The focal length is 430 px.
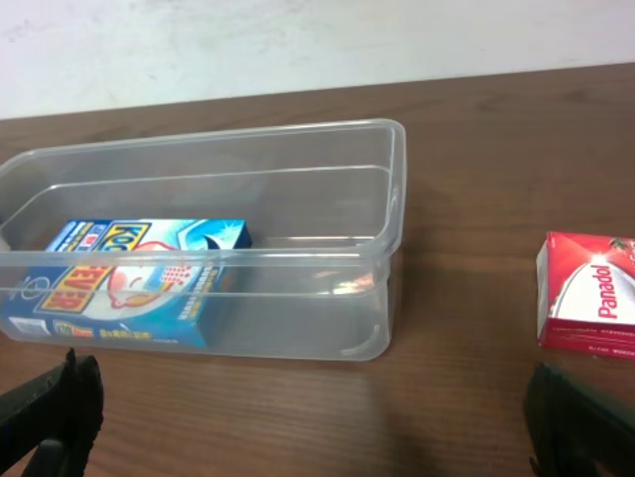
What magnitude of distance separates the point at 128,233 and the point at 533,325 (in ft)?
0.97

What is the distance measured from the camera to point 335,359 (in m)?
0.26

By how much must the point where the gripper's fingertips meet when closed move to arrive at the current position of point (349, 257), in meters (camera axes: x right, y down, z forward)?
(0.016, -0.026, 0.096)

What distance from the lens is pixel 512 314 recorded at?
26.6cm

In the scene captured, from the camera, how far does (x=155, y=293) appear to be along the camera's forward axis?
0.26 metres

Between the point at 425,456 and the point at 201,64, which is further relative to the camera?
the point at 201,64

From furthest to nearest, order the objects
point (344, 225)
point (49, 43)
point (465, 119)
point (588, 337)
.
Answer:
point (49, 43) > point (465, 119) > point (344, 225) > point (588, 337)

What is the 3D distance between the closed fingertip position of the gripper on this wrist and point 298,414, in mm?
161

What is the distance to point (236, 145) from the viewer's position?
30.8 centimetres

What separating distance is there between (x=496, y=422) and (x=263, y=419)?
0.12 m

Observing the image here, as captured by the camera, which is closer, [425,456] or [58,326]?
[425,456]

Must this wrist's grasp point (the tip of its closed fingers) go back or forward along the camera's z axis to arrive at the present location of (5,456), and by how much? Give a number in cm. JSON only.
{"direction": "back", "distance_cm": 2.7}

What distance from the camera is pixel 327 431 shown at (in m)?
0.23

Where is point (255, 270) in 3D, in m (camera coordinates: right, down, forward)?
(-0.031, 0.016, 0.218)

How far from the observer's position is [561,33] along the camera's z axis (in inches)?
18.94

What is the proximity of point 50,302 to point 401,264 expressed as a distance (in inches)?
9.57

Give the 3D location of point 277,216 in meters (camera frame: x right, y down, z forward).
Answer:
(-0.033, -0.018, 0.347)

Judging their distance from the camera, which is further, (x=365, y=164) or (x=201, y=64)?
(x=201, y=64)

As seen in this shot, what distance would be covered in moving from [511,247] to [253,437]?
215 millimetres

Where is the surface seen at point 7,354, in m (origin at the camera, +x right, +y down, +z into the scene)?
(-0.233, 0.087, 0.317)

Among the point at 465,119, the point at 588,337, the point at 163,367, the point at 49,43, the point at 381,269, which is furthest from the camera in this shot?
the point at 49,43

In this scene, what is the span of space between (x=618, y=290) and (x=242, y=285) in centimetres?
20.0

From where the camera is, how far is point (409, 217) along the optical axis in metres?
0.35

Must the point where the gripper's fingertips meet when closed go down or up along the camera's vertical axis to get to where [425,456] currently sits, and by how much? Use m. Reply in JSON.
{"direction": "down", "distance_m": 0.074}

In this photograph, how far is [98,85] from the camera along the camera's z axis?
0.67 metres

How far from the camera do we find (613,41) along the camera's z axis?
47.5 centimetres

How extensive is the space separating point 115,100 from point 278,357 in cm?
58.5
